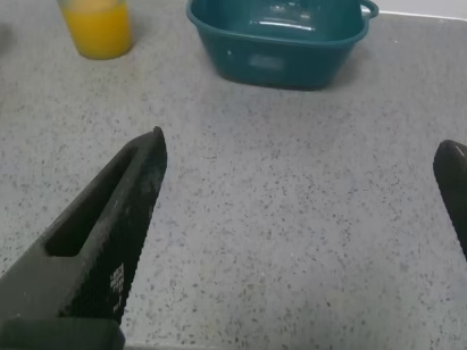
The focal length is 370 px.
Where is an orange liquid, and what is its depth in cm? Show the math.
Location: (93, 8)
Opposite edges: (68, 28), (127, 20)
Span in the image = √((127 − 68)² + (28 − 20)²) = 60 px
True span ≈ 6.9 cm
Distance = focal length × true span / span in the image = 370 × 6.9 / 60 = 42.5 cm
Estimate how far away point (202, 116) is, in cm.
41.0
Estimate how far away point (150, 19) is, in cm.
56.0
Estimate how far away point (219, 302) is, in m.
0.265
